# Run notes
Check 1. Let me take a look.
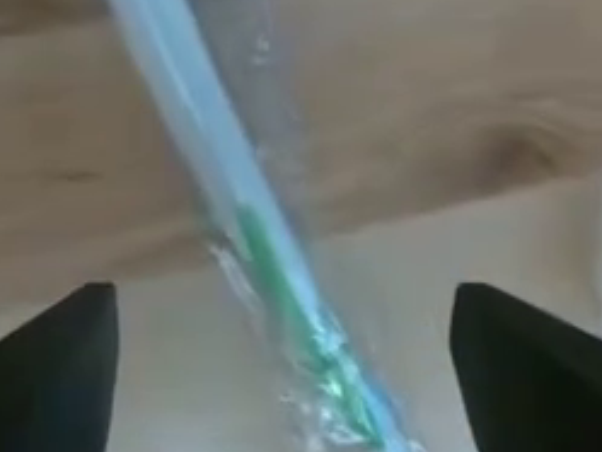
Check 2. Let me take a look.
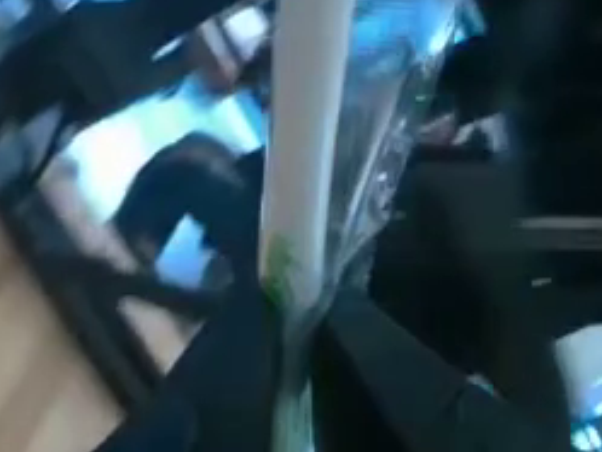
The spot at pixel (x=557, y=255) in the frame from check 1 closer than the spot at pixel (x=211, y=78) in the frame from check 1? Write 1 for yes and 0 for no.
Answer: 0
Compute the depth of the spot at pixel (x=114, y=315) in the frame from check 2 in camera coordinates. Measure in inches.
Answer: 27.7 inches
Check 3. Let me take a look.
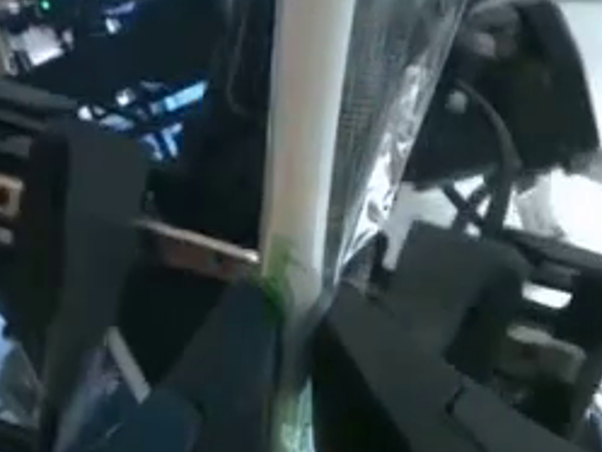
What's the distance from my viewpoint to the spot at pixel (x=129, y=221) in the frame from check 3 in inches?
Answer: 7.1 inches
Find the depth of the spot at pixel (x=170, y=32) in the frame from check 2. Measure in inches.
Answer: 23.9 inches
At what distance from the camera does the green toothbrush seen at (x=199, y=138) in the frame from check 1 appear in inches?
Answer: 4.7 inches
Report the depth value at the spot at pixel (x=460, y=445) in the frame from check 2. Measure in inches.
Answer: 2.6 inches
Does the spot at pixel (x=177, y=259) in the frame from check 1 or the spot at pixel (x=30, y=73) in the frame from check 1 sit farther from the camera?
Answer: the spot at pixel (x=177, y=259) in the frame from check 1
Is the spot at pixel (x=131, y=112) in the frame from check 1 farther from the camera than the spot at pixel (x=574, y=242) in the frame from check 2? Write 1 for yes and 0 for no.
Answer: 0
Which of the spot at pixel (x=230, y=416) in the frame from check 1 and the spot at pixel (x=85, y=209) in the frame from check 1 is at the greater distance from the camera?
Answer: the spot at pixel (x=230, y=416) in the frame from check 1
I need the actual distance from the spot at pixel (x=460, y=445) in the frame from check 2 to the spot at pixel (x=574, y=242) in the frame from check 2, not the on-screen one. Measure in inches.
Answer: 6.8 inches
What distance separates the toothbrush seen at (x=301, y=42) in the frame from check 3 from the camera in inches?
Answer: 3.5 inches
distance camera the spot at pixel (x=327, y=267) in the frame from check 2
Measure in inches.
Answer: 3.9 inches
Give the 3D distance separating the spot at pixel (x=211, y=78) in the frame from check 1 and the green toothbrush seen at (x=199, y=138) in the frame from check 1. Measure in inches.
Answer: 0.4 inches
